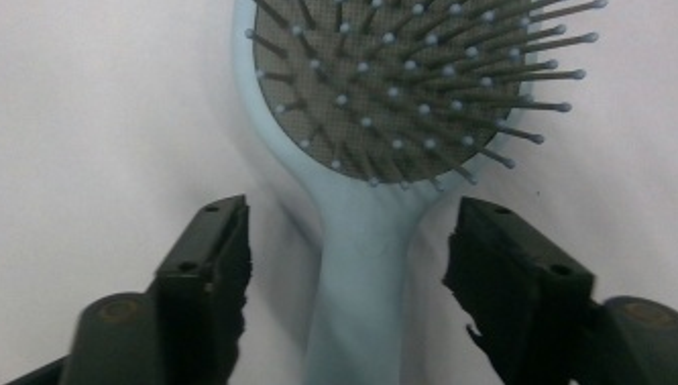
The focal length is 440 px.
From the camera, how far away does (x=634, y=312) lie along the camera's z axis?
0.07 m

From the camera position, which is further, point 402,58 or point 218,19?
point 218,19

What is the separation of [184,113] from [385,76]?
5.7 cm

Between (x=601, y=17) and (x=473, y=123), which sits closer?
(x=473, y=123)

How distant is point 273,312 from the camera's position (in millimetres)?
123

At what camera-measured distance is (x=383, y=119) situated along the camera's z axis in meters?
0.09

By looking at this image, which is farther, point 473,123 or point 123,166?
point 123,166

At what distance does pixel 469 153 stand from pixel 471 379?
78 mm

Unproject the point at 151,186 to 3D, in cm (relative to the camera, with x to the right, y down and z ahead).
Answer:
(-5.0, -0.2, 11.5)

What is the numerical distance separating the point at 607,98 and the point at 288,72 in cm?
9.8

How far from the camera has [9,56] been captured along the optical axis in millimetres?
107

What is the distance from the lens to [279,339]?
0.406 ft

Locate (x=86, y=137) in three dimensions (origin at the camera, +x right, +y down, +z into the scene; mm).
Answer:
(-66, -14, 112)

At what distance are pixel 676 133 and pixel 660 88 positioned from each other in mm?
14

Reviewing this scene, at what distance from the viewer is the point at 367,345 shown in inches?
3.60

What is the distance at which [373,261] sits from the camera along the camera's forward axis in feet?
0.30

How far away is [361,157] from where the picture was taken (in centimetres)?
8.9

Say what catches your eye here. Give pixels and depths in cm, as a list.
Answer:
- hairbrush (361, 269): 9.1 cm
